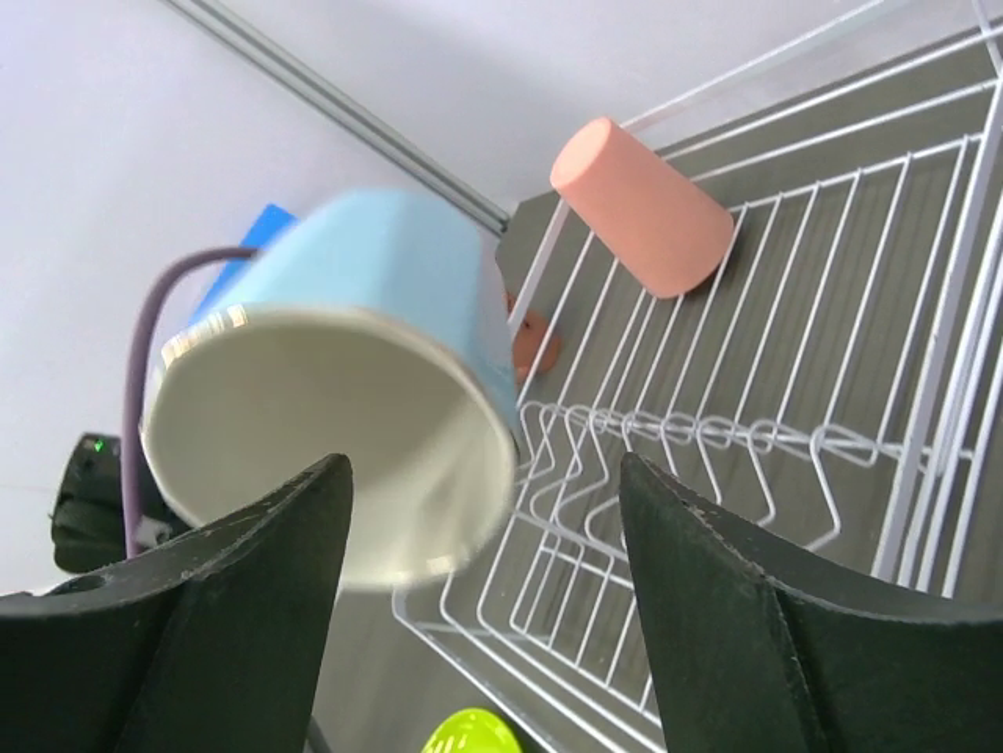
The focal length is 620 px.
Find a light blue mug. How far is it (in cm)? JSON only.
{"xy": [329, 372], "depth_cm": 16.6}
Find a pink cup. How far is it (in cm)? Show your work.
Position in the image: (655, 220)
Edge pixels: (573, 136), (711, 274)
Apparent size = √((711 - 573)² + (274 - 136)²) = 195 px
Actual size ≈ 14.5 cm
Depth = focal length · actual size / apparent size = 620 · 14.5 / 195 = 46.1 cm
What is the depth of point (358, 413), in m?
0.173
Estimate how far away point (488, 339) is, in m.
0.143
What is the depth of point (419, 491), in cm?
16.5
